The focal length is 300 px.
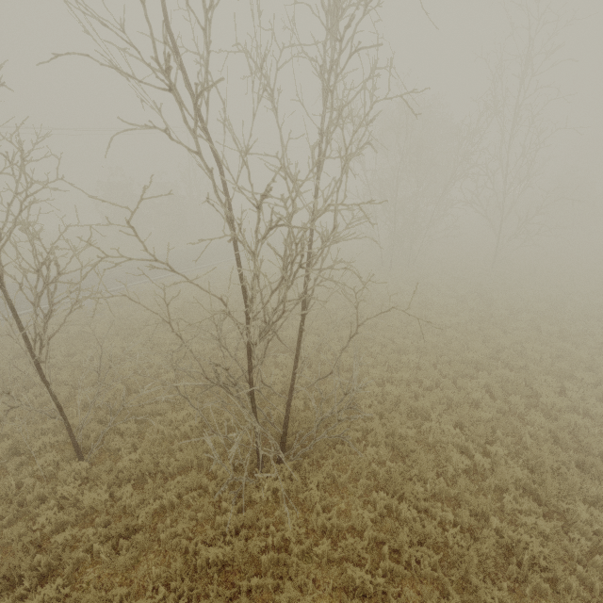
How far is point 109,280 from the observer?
21297 millimetres

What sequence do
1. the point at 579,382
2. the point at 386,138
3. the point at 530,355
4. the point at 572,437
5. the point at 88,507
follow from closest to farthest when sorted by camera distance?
the point at 88,507 < the point at 572,437 < the point at 579,382 < the point at 530,355 < the point at 386,138

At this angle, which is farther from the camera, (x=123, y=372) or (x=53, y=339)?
(x=53, y=339)

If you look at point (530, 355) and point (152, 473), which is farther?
point (530, 355)

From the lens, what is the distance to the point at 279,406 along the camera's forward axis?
30.4 ft

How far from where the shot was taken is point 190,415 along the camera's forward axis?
9242 millimetres

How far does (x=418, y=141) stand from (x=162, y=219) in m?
26.6

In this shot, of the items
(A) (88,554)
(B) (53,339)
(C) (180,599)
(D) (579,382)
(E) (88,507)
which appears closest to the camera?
(C) (180,599)

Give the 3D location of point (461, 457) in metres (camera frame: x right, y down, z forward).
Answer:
(4.21, 4.11, 7.95)

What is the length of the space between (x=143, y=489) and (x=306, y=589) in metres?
4.55

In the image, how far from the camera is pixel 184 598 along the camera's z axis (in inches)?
212

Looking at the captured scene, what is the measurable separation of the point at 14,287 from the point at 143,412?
59.4 feet

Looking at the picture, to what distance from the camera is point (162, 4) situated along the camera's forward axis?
4.71 metres

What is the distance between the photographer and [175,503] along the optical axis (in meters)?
6.89

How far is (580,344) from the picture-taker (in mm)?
12641

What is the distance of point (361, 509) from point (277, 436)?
8.86 ft

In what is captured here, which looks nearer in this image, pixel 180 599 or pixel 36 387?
pixel 180 599

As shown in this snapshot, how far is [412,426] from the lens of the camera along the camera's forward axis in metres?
8.90

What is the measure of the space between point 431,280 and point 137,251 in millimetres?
27001

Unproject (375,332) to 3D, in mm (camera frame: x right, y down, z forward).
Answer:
(3586, 1485, 14617)
